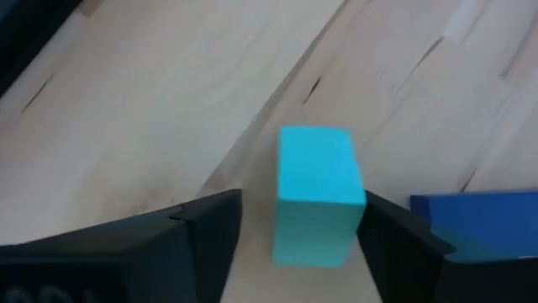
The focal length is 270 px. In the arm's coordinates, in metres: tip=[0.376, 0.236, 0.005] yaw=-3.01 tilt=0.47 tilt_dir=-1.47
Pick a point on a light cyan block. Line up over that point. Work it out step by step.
Light cyan block: at (322, 198)
Spot straight below the gripper: (296, 201)
Error right in the image ≈ 0.005 m
Error up in the image ≈ 0.002 m
Image right, in the arm's axes = (cos(yaw), sin(yaw)) = (cos(-3.01), sin(-3.01)) = (-0.991, -0.131)
Image up, in the arm's axes = (-sin(yaw), cos(yaw)) = (0.131, -0.991)
Move = error right · image right + error up · image up = 0.005 · (-0.991, -0.131) + 0.002 · (0.131, -0.991) = (-0.005, -0.003) m
Goal = tip + move = (0.376, 0.236) + (-0.005, -0.003) = (0.371, 0.233) m
Length of the move = √((-0.005)² + (-0.003)²) = 0.006 m
Lined up to begin with (within 0.02 m)? 0.006 < 0.02, so yes
